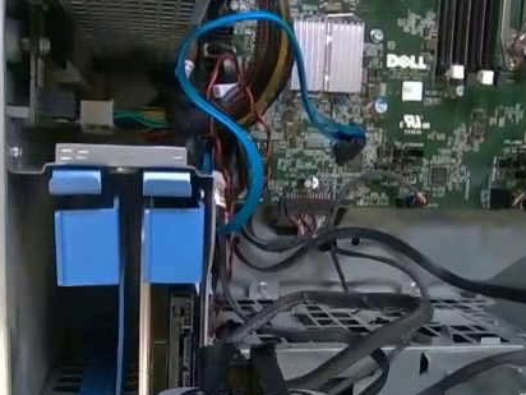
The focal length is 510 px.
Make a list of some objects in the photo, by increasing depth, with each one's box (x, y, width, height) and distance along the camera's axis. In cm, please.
- silver heatsink: [291, 15, 74, 78], 30.2 cm
- black cable: [241, 170, 184, 83], 31.4 cm

